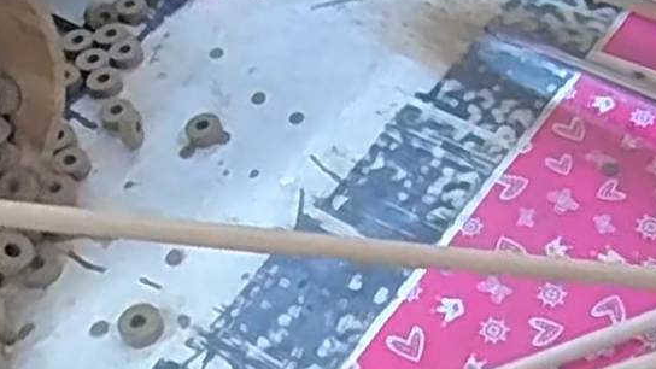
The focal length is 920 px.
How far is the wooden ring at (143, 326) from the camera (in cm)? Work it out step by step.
Opposite edges: (117, 325), (164, 325)
Real size ≈ 2.8 cm
Apparent size = 164 − 117 = 47 px
Depth = focal length × real size / apparent size = 920 × 2.8 / 47 = 54.8 cm
